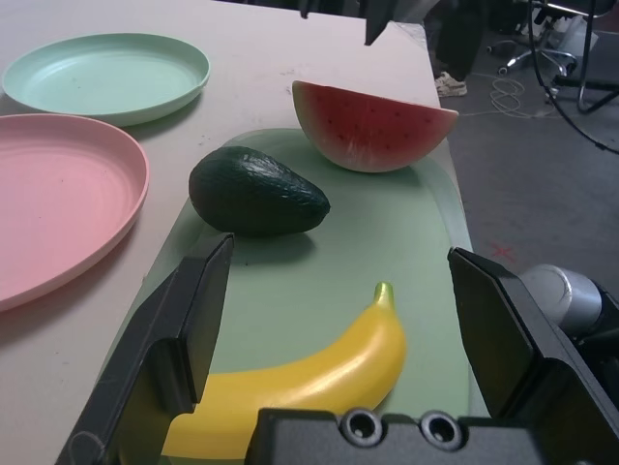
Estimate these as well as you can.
<question>Okay, how far behind point (212, 200) does point (298, 148) sit? Answer in a sentence.</question>
<answer>The front-to-back separation from point (212, 200) back to point (298, 148) is 11.9 centimetres.</answer>
<question>In this image, which is closer: point (394, 129) or point (168, 257)? Answer in a sentence.</question>
<answer>Between point (394, 129) and point (168, 257), the one more in the foreground is point (168, 257).</answer>
<question>Verify: point (306, 111) has smaller depth from the camera than point (530, 331).</question>
<answer>no</answer>
